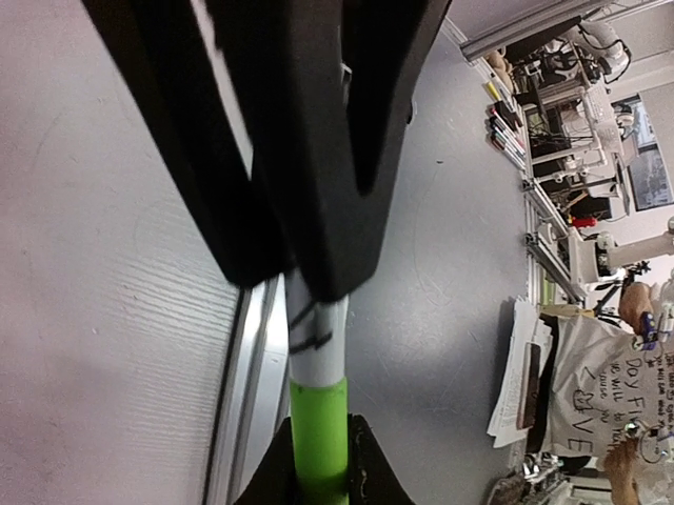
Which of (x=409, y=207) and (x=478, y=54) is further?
(x=478, y=54)

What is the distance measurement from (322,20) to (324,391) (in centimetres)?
5.6

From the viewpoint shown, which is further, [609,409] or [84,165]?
[609,409]

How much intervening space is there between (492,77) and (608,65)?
1328 mm

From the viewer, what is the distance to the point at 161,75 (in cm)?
4.0

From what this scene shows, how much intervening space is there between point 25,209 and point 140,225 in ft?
0.261

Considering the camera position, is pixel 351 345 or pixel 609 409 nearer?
pixel 351 345

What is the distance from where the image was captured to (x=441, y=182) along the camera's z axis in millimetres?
431

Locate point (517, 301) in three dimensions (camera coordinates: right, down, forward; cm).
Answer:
(29.9, 8.7, 50.9)

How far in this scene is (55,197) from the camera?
0.587 feet

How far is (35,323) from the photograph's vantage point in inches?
6.34

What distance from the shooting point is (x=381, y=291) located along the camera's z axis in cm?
33.1

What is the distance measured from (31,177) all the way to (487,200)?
55.7 centimetres

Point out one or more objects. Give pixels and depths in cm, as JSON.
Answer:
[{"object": "green cap", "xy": [319, 431], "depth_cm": 6.1}, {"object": "marker", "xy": [319, 342], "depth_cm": 5.6}]

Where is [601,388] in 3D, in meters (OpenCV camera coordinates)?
(0.637, 0.332, 0.620)

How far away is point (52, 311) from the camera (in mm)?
169

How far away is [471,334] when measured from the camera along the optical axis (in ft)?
1.408

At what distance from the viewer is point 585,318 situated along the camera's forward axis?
0.775 m
